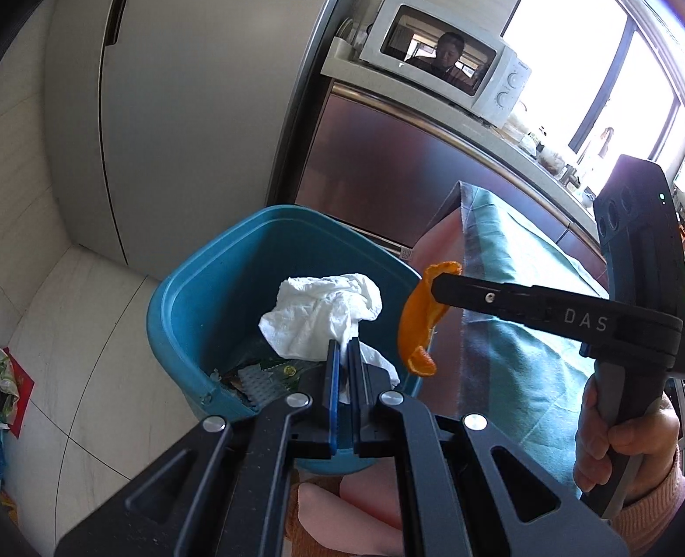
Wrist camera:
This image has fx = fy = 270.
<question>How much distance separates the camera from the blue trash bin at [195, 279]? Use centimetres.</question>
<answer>18.1 centimeters.</answer>
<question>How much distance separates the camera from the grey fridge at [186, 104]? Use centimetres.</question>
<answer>37.2 centimeters.</answer>
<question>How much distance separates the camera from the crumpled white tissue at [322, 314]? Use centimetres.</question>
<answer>13.4 centimeters.</answer>
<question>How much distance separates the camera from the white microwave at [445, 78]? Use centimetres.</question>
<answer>51.9 centimeters.</answer>
